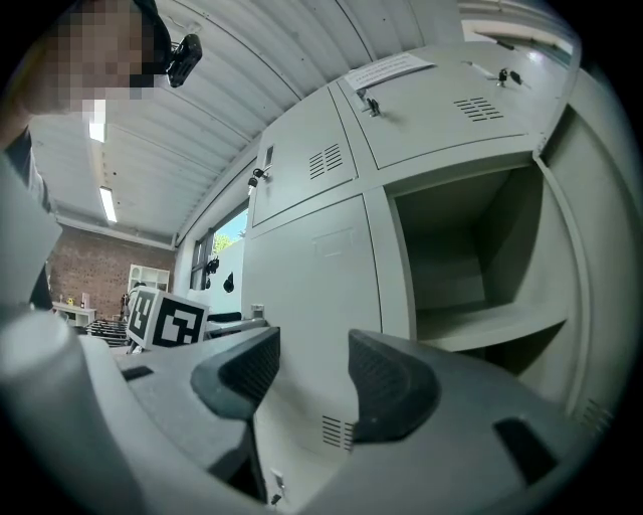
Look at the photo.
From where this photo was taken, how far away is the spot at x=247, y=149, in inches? 55.4in
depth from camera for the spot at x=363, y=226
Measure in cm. 19.2cm
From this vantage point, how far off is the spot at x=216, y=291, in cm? 204.5cm
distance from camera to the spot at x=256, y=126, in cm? 123.8cm
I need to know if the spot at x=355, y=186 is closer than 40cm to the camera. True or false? True
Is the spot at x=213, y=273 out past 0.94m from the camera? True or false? True
